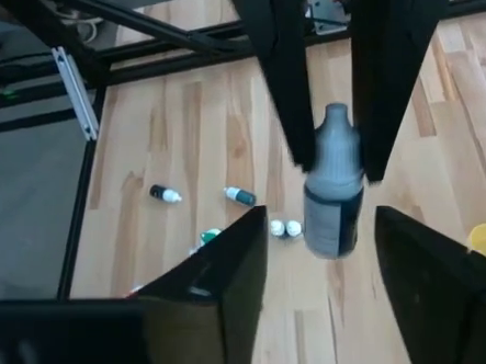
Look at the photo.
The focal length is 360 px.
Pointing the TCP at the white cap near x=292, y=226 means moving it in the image down.
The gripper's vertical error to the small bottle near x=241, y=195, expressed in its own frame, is 15.9 centimetres down.
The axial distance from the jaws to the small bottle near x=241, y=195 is 35.1 centimetres.
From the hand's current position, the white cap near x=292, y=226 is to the left.
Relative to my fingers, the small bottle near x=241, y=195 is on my left.
